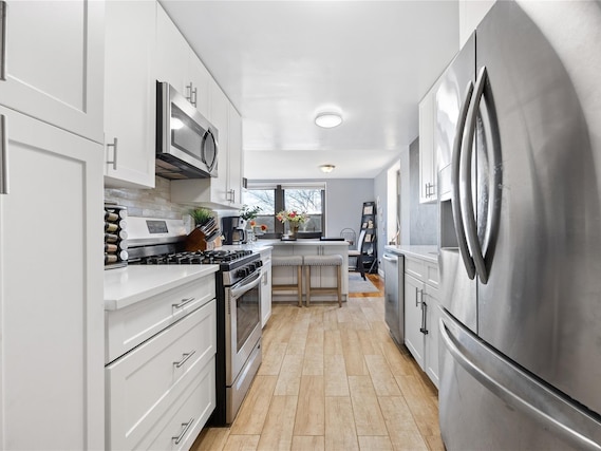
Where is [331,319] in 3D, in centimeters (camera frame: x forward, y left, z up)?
(377, -37, -111)

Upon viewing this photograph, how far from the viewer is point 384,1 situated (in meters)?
1.64

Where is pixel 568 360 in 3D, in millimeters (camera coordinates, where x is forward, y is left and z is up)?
(586, -512, -258)

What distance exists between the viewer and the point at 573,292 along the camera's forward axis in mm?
578

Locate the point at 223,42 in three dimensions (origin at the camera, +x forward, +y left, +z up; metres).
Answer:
(2.06, 0.49, 1.16)

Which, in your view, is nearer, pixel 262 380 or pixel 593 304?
pixel 593 304

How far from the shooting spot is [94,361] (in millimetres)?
834

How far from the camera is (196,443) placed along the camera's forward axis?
5.25 feet

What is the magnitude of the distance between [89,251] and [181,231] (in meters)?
1.81

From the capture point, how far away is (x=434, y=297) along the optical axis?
6.31 ft

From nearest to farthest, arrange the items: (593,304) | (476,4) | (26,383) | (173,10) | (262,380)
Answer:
(593,304), (26,383), (476,4), (173,10), (262,380)

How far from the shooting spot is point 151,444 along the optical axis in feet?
3.75

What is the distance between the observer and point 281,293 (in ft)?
14.9

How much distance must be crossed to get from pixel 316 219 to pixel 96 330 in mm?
7942

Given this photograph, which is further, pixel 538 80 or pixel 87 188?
pixel 87 188

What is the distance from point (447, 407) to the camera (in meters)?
1.18

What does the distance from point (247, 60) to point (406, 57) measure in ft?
3.60

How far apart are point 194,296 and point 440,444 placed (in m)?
1.38

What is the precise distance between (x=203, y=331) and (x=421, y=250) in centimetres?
186

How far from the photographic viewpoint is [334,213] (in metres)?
8.53

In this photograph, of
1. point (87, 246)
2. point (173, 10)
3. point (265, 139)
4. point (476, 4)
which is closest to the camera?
point (87, 246)

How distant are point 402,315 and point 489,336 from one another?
1.90m
